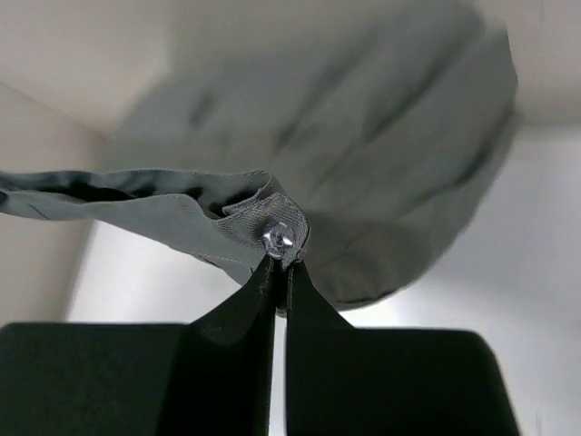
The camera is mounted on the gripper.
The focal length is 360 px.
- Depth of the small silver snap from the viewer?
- 0.140 m
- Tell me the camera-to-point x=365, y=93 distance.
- 0.361 m
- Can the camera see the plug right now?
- no
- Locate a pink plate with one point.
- not found
